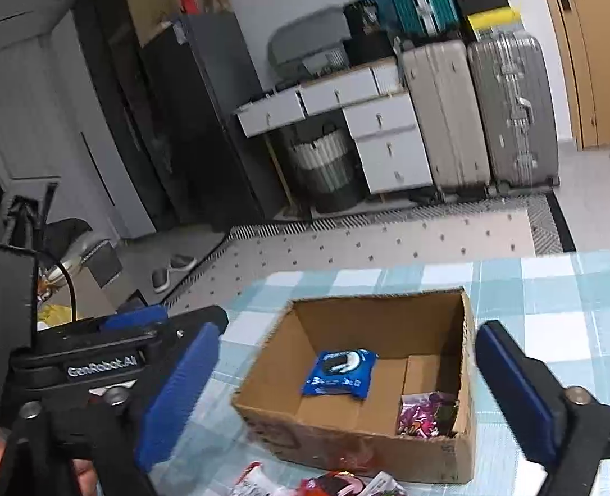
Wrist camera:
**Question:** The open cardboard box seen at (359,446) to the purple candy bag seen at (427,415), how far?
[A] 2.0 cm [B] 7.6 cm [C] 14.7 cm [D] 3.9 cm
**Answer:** [B] 7.6 cm

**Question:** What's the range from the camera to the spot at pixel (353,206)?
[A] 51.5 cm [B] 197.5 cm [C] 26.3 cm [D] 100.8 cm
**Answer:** [B] 197.5 cm

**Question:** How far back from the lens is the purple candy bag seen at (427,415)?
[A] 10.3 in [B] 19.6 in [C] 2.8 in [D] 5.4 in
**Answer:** [A] 10.3 in

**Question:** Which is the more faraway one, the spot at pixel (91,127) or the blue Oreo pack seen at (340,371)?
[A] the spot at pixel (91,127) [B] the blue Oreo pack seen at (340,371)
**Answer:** [A] the spot at pixel (91,127)

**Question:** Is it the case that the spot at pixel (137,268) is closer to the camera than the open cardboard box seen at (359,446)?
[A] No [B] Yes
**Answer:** [A] No

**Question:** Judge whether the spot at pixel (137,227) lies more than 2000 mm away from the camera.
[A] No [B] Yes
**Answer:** [B] Yes

